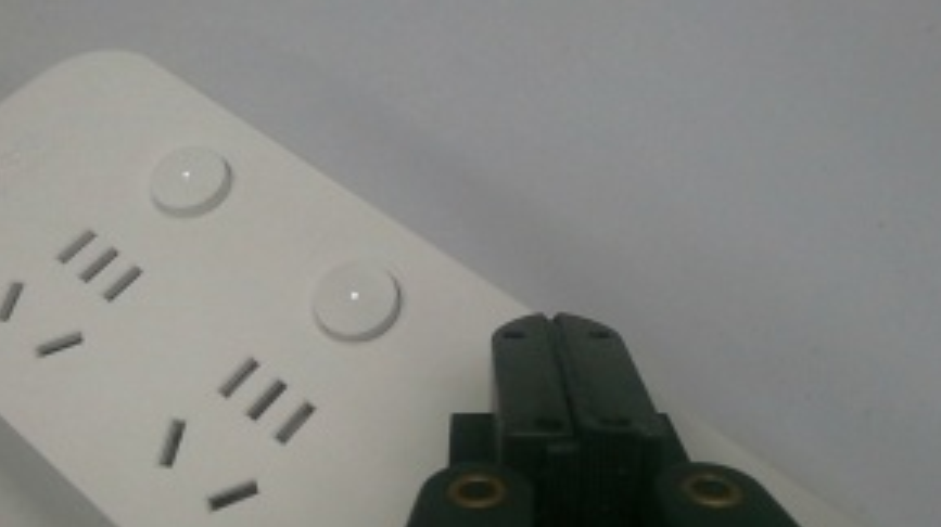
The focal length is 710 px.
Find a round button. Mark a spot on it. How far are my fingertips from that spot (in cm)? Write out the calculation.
Where the fingertips would meet: pixel (530, 372), depth ≈ 11.2 cm
Round button: pixel (356, 297), depth ≈ 11.9 cm
Ahead = object depth − fingertip depth = 11.9 − 11.2 = 0.7 cm
Right of the fingertips ≈ -2.9 cm
Down from the fingertips ≈ -1.2 cm
Straight-line distance = √(ahead² + right² + down²) = √(0.7² + (-2.9)² + (-1.2)²) = 3.2 cm
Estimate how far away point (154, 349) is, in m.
0.12
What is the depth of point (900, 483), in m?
0.14
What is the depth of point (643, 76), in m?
0.18
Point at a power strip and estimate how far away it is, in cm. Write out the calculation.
Position in the image: (219, 336)
Opposite edges: (67, 477), (282, 151)
Apparent span = √((282 − 67)² + (477 − 151)²) = 391 px
Physical span ≈ 6.8 cm
Distance = focal length × physical span / apparent span = 710 × 6.8 / 391 = 12.3 cm
